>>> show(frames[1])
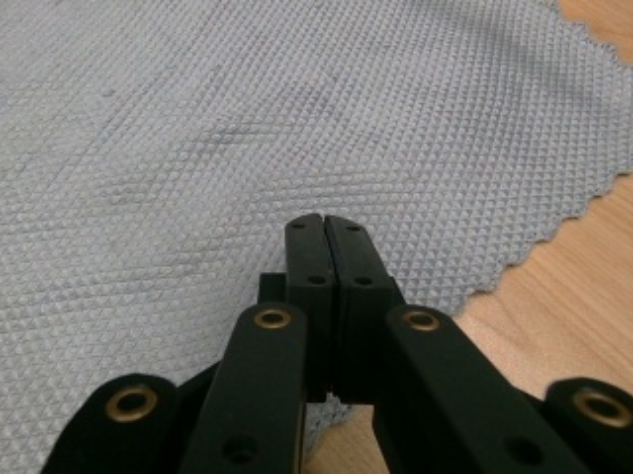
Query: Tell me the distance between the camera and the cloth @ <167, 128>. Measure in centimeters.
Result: 14.8
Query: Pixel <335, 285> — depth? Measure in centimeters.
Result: 8.2
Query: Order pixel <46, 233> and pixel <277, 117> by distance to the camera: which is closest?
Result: pixel <46, 233>
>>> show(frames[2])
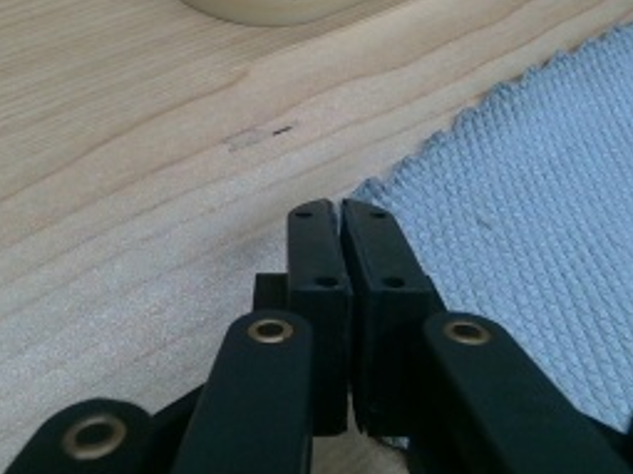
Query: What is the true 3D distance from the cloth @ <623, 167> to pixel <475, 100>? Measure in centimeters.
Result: 4.2
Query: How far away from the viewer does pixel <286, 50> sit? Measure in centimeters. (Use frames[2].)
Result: 14.7
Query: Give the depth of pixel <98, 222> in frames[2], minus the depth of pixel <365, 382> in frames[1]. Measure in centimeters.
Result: 3.3
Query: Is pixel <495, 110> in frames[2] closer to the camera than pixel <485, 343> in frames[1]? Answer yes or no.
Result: No.
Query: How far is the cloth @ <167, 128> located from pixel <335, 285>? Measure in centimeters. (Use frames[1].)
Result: 9.8
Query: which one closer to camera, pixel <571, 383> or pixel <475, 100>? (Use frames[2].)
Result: pixel <571, 383>
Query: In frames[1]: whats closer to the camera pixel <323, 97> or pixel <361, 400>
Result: pixel <361, 400>
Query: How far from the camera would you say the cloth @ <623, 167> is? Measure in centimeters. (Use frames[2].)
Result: 14.4
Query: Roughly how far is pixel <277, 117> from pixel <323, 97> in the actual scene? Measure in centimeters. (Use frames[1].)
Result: 1.9
